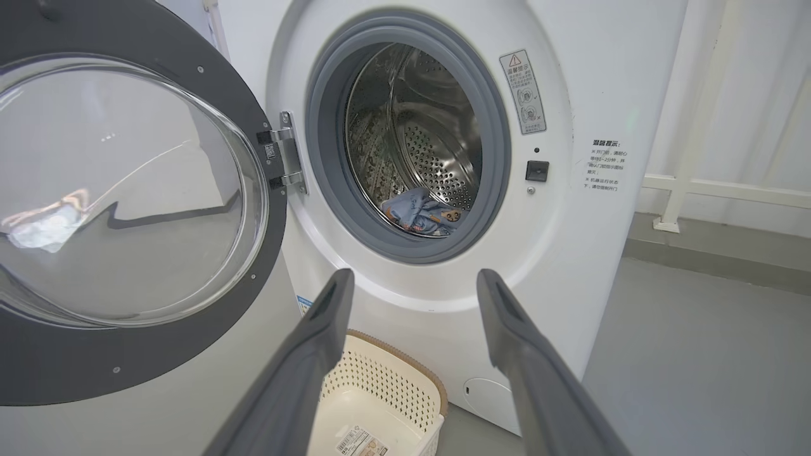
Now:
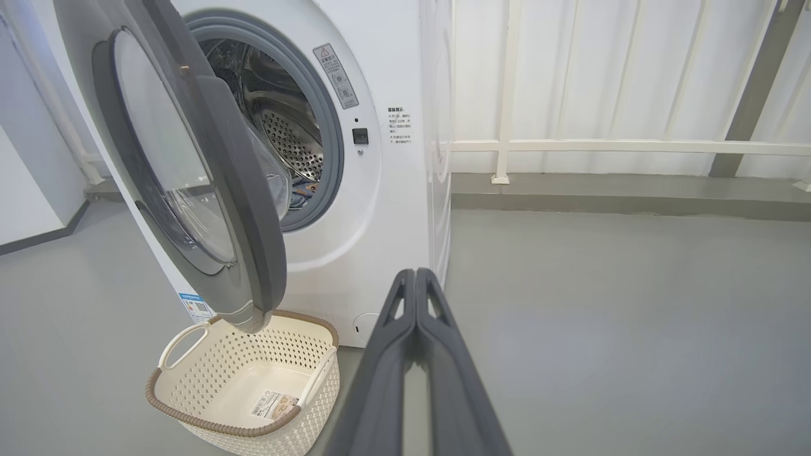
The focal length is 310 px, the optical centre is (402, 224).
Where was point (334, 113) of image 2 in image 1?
[507, 138]
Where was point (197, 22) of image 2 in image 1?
[369, 22]
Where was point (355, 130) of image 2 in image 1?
[531, 163]
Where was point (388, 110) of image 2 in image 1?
[592, 143]
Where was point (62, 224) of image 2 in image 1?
[222, 202]
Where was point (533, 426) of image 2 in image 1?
out of view
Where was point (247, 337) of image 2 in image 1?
[347, 357]
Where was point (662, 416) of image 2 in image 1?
out of view
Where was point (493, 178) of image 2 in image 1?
[656, 223]
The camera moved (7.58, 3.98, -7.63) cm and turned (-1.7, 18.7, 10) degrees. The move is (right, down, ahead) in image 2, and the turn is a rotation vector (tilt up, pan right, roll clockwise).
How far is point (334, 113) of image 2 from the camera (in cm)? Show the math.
In image 1: (507, 138)
Lens distortion: small
With the camera's turn undone = (507, 138) rotated by (1.7, -18.7, -10) degrees = (387, 124)
Disparity in x = 387 - 334 = 53 px
Pixels from centre = 387 - 402 = -15 px
Depth = (focal length * move right - pixels from centre * move ahead) / disparity = (310 * 7.58 - (-15) * (-7.63)) / 53 = (2349.8 - 114.45) / 53 = 2235.35 / 53 = 42.2 cm
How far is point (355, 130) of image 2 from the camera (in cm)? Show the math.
In image 1: (531, 163)
Lens distortion: small
With the camera's turn undone = (531, 163) rotated by (1.7, -18.7, -10) degrees = (412, 146)
Disparity in x = 412 - 355 = 57 px
Pixels from centre = 412 - 402 = 10 px
Depth = (focal length * move right - pixels from centre * move ahead) / disparity = (310 * 7.58 - 10 * (-7.63)) / 57 = (2349.8 - (-76.3)) / 57 = 2426.1 / 57 = 42.6 cm
